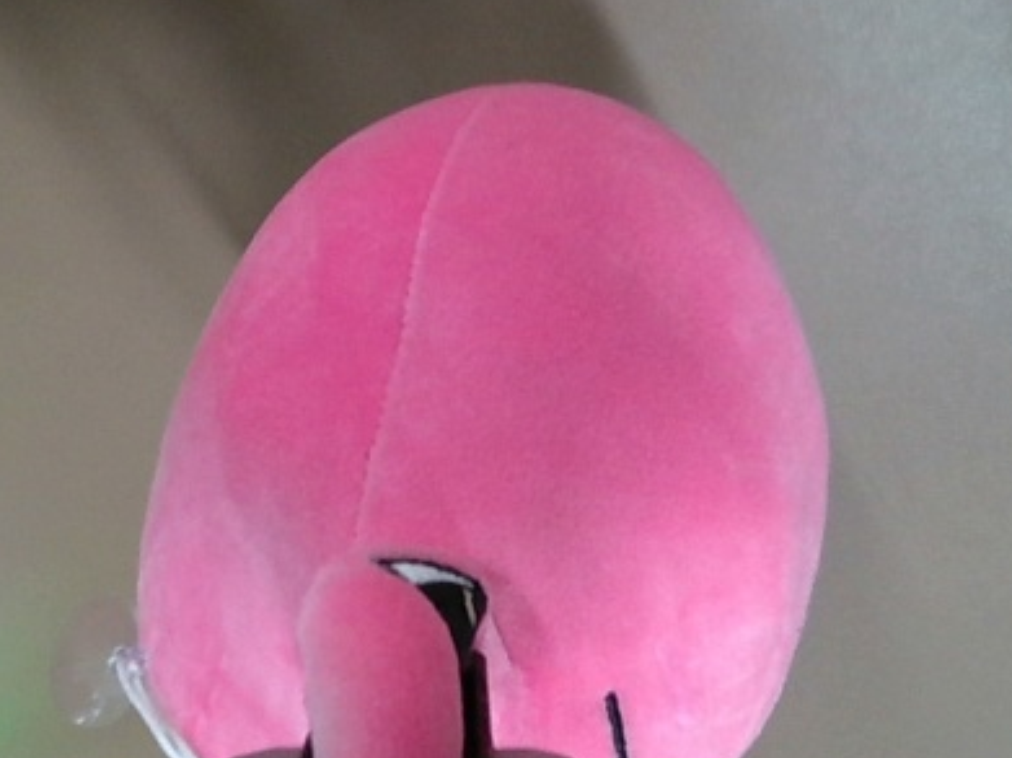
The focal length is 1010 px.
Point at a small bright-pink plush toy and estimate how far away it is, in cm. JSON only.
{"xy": [503, 360], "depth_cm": 17.7}
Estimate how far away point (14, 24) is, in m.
0.418
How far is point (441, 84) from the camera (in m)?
0.388
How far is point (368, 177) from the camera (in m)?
0.203
